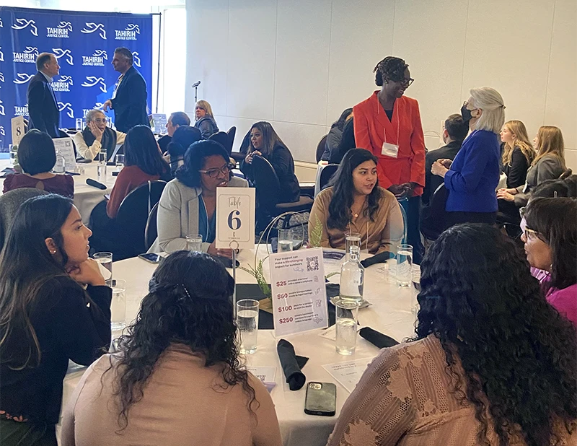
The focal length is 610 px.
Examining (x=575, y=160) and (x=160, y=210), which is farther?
(x=575, y=160)

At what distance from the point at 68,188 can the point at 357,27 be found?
454 cm

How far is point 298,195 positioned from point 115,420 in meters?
4.05

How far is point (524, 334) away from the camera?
47.3 inches

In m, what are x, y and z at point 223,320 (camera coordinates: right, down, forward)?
(-0.14, 0.21, 1.30)

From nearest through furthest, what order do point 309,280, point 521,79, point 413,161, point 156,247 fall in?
point 309,280 → point 156,247 → point 413,161 → point 521,79

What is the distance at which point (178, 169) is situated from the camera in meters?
2.98

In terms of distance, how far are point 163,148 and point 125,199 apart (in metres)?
2.47

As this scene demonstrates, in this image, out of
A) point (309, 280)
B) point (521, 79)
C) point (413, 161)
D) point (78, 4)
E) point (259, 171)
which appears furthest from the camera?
point (78, 4)

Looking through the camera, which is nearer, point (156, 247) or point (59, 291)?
point (59, 291)

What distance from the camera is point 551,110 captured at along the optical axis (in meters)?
5.60

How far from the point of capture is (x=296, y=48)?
7676 mm

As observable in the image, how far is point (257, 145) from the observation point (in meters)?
5.37

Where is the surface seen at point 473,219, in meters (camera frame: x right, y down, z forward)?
(1.21, -0.02, 3.98)

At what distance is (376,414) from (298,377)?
39cm

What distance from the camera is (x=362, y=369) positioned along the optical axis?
1.70 metres

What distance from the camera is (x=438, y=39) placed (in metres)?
6.29

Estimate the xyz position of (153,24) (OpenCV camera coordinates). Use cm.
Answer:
(-221, -326, 1001)

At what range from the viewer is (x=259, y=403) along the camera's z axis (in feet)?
4.17

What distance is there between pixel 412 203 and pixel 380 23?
3251 millimetres

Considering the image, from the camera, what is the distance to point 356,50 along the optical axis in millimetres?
7102

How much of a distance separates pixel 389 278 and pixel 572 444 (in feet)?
4.48

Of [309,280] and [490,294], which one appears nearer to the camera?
[490,294]
